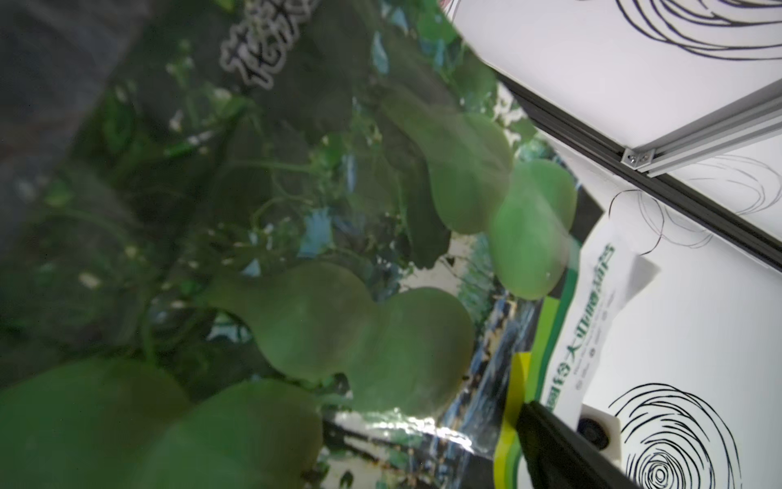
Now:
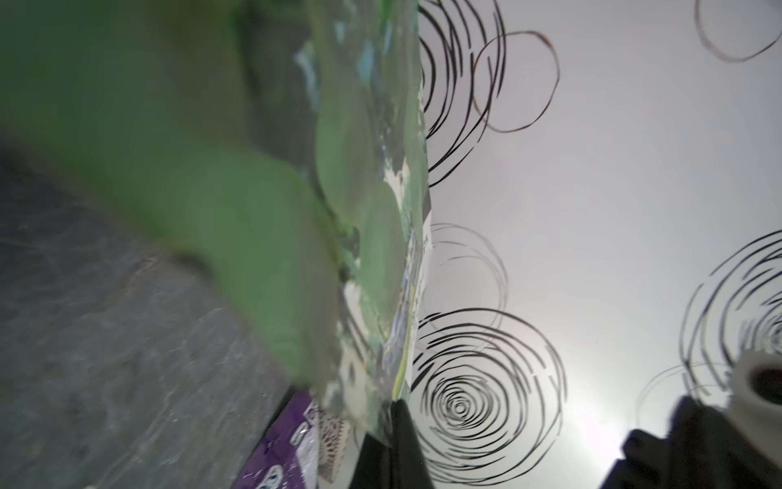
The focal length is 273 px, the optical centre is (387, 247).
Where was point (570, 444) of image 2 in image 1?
out of view
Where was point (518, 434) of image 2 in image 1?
out of view
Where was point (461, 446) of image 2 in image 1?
out of view
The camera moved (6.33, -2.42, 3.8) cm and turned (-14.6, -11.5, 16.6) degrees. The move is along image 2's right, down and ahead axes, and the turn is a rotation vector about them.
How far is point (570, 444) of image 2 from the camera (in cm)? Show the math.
Match in image 1: out of view, so can't triangulate
Estimated depth ≈ 45.9 cm
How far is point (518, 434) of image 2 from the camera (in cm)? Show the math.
Match in image 1: out of view, so can't triangulate
Estimated depth ≈ 46.5 cm
